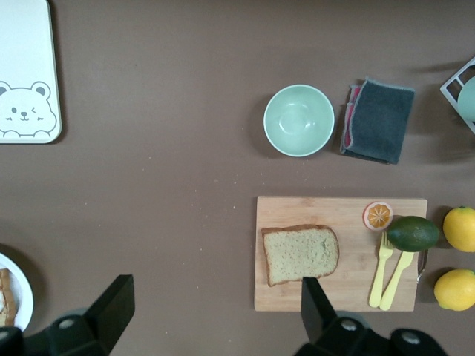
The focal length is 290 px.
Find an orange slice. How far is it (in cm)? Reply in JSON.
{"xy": [378, 213], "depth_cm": 54.7}
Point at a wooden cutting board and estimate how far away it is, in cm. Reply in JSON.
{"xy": [346, 287], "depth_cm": 57.7}
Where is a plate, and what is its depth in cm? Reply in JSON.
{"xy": [20, 285], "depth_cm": 56.6}
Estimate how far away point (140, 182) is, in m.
0.551
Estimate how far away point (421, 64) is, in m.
0.519
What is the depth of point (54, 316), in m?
0.596
